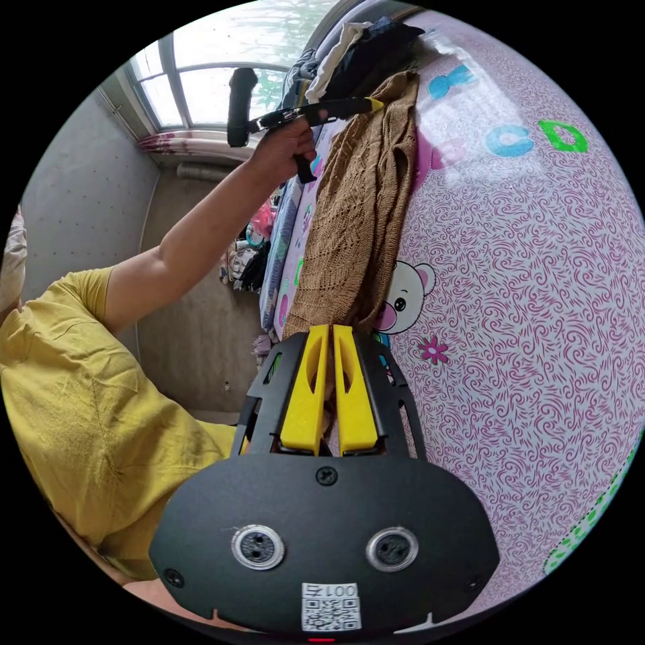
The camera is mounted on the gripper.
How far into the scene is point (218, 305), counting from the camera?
308 centimeters.
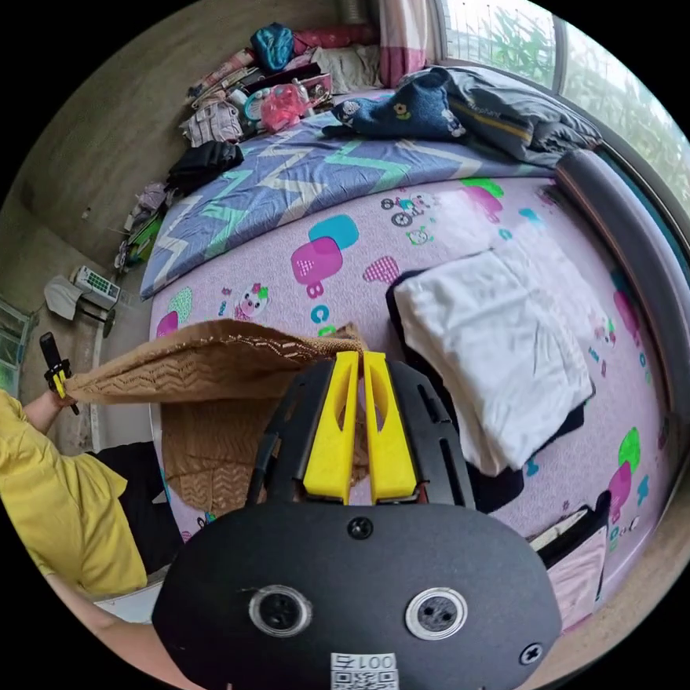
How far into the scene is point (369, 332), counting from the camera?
37 centimeters.
